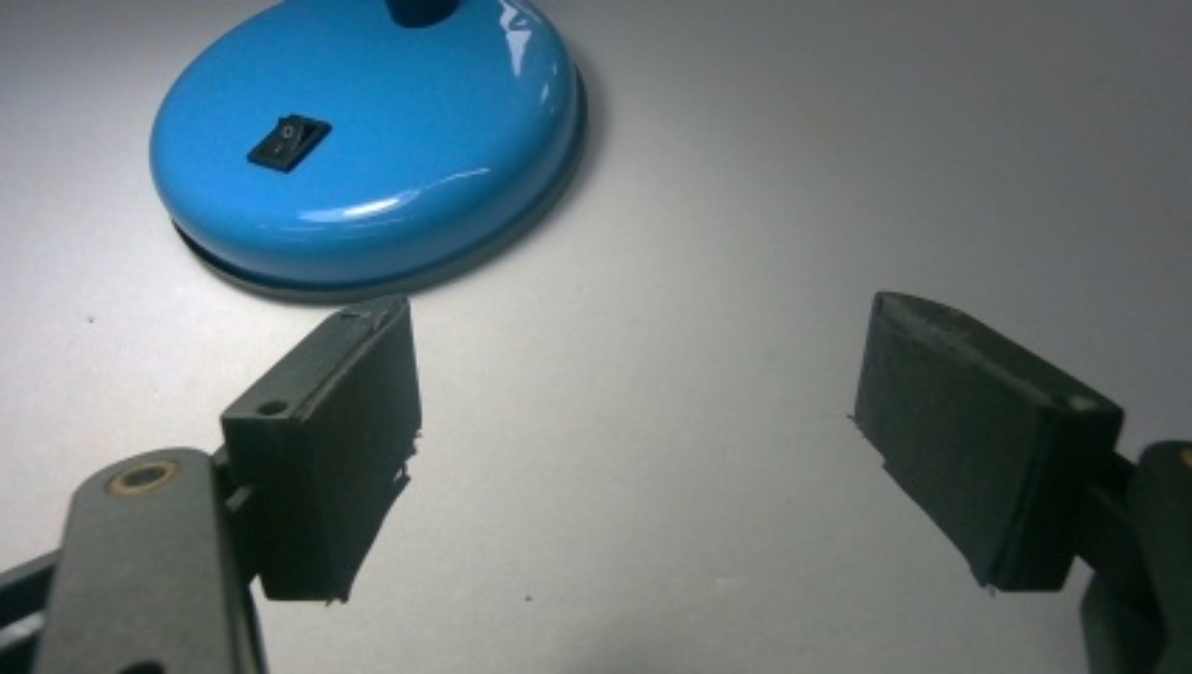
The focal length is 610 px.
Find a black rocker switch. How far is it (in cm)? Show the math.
Pixel: (288, 144)
Edge pixels: (264, 165), (310, 119)
Size in pixels = √((310 − 264)² + (165 − 119)²) = 65 px
Real size ≈ 2.0 cm
Distance = focal length × real size ÷ size in pixels = 610 × 2.0 ÷ 65 = 18.8 cm
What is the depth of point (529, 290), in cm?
17.5
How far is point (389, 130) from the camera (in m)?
0.18
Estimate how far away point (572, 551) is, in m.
0.14
